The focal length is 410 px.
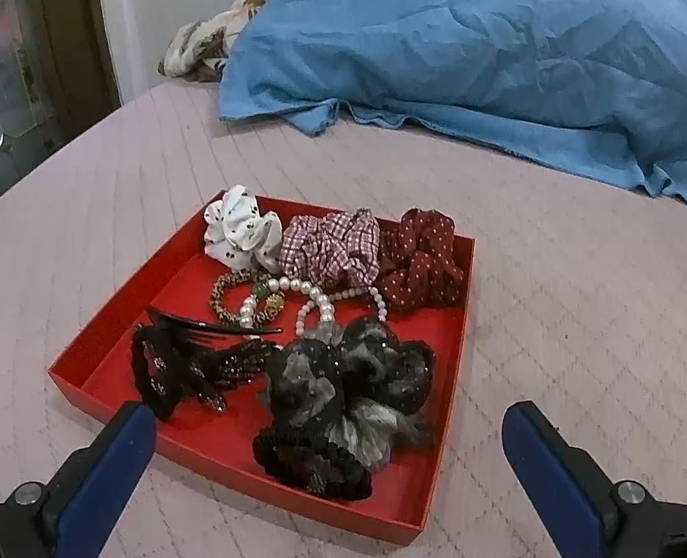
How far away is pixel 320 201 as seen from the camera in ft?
1.373

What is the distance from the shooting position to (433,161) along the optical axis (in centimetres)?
49.7

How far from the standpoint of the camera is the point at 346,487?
0.179m

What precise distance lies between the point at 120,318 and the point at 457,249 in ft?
0.871

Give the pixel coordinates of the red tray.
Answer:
(440,371)

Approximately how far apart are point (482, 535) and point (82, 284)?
36.9cm

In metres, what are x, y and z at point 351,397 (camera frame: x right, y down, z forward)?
(0.004, 0.061, 0.207)

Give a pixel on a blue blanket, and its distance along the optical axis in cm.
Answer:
[501, 45], 48.4 cm

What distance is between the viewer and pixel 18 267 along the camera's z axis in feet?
1.119

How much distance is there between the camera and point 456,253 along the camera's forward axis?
324 mm

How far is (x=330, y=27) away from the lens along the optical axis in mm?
575

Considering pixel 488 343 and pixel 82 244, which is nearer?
pixel 488 343

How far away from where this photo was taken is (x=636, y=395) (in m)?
0.242

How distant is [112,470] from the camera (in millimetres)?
77

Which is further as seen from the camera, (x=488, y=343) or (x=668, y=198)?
(x=668, y=198)

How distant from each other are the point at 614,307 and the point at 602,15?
17.44 inches

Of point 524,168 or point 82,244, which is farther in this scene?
point 524,168

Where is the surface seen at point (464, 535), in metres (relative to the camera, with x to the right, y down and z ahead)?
(0.065, 0.135, 0.179)

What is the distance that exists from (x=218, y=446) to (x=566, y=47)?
626 millimetres
